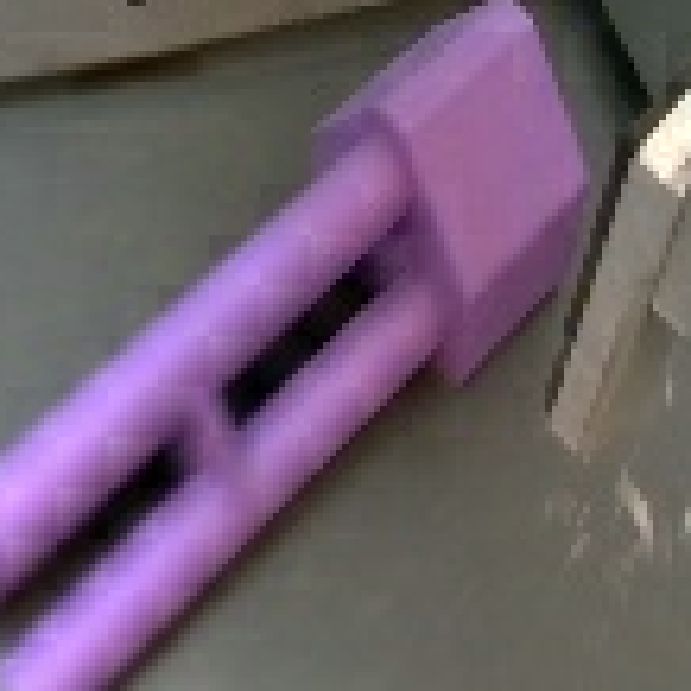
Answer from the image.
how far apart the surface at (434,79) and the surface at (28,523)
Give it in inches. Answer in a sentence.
The actual distance between the surface at (434,79) and the surface at (28,523) is close to 4.3 in.
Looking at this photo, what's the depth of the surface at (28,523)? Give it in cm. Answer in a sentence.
The surface at (28,523) has a depth from the camera of 17.9 cm.
